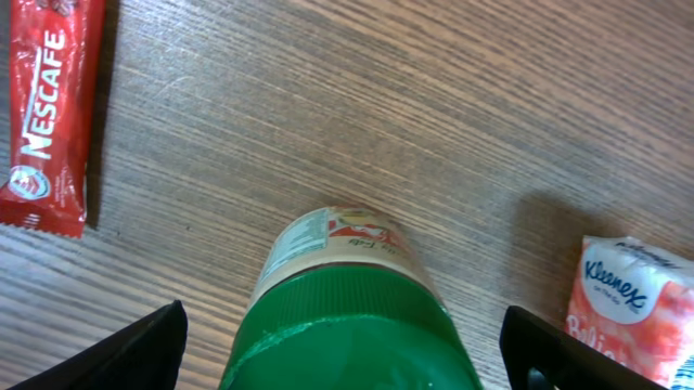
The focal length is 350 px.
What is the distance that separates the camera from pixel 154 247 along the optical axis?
15.6cm

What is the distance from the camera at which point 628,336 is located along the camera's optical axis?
0.429ft

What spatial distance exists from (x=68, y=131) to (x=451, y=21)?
15.3 centimetres

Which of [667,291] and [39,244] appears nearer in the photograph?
[667,291]

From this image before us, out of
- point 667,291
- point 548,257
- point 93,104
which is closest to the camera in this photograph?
point 667,291

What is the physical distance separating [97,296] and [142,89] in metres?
0.098

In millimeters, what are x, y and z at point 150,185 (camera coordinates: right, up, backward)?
(-83, 4, -149)

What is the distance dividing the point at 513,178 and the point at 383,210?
0.192 feet

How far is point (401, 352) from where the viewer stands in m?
0.073

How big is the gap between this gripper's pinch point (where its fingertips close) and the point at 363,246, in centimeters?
2.4

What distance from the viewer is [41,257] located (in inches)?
6.14

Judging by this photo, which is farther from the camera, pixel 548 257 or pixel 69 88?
pixel 548 257

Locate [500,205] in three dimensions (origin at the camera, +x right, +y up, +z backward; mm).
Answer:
(70, -5, -156)

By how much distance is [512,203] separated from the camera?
0.156 meters

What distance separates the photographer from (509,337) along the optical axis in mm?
90

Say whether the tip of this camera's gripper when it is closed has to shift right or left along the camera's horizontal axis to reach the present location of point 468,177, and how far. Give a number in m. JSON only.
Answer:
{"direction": "right", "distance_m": 0.055}

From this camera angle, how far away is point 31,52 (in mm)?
125

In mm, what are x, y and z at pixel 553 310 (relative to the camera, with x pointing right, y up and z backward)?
(103, -57, -171)

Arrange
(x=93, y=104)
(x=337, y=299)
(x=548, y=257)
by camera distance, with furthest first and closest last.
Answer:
1. (x=548, y=257)
2. (x=93, y=104)
3. (x=337, y=299)

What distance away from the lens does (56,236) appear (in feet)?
0.505

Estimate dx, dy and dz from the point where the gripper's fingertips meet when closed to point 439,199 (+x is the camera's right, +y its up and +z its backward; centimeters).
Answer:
(4.2, 3.2, -6.0)

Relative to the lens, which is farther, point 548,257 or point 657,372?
point 548,257

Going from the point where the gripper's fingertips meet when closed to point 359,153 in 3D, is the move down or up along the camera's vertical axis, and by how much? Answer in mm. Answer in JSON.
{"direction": "up", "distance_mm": 52}

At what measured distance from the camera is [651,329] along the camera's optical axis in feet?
0.401

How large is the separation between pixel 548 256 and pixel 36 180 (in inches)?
8.63
